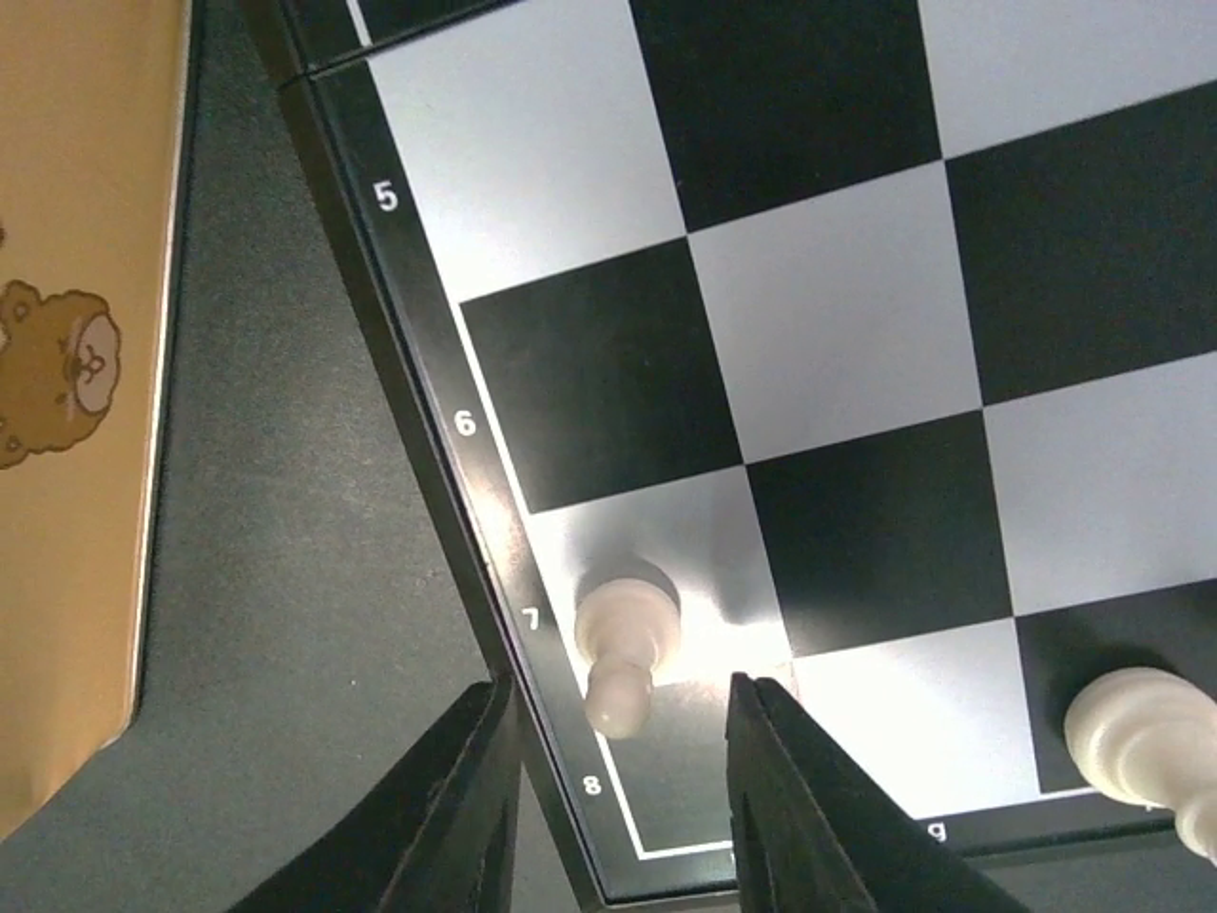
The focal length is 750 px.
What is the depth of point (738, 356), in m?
0.098
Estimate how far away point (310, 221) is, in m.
0.114
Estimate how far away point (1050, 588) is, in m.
0.103
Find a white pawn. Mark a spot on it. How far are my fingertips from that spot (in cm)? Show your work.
Where the fingertips would meet: at (622, 717), depth: about 9.6 cm
White pawn: at (1138, 723), depth: about 9.9 cm
Ahead = object depth - fingertip depth = 9.9 - 9.6 = 0.3 cm
Right of the fingertips: about 7.0 cm
Down from the fingertips: about 0.2 cm
Straight-line distance = sqrt(ahead^2 + right^2 + down^2) = sqrt(0.3^2 + 7.0^2 + 0.2^2) = 7.0 cm
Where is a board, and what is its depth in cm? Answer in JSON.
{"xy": [801, 314], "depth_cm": 9.6}
